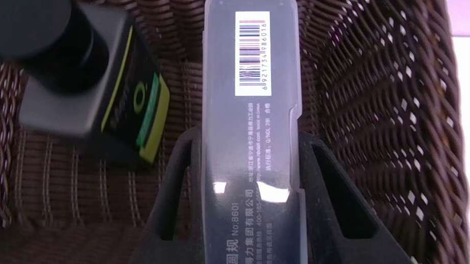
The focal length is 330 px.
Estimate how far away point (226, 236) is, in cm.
10.4
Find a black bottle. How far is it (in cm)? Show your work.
Pixel: (96, 98)
Edges: (39, 131), (94, 5)
Size in the image = √((94 - 39)² + (131 - 5)²) = 137 px
Real size ≈ 6.1 cm
Distance = focal length × real size / size in the image = 330 × 6.1 / 137 = 14.7 cm
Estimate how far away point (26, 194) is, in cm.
24.0
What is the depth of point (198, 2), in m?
0.207
